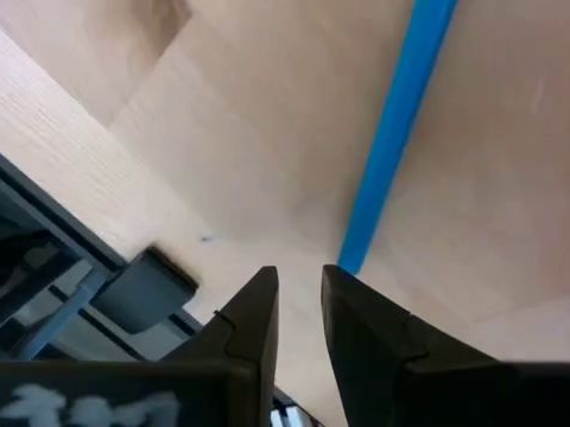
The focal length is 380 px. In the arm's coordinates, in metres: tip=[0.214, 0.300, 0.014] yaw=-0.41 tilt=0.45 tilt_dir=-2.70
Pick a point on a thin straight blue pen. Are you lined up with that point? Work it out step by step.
Thin straight blue pen: at (366, 215)
Where the gripper would land: (310, 242)
Error right in the picture: about 0.015 m
Error up in the picture: about 0.016 m
Picture right, in the arm's axes = (cos(yaw), sin(yaw)) = (cos(-0.41), sin(-0.41)) = (0.917, -0.399)
Picture up, in the arm's axes = (-sin(yaw), cos(yaw)) = (0.399, 0.917)
Move = error right * picture right + error up * picture up = 0.015 * (0.917, -0.399) + 0.016 * (0.399, 0.917) = (0.020, 0.009) m
New position = tip + move = (0.214, 0.300) + (0.020, 0.009) = (0.234, 0.309) m
Length of the move = sqrt(0.020^2 + 0.009^2) = 0.022 m
Lined up (within 0.02 m)? 0.022 >= 0.02, so no
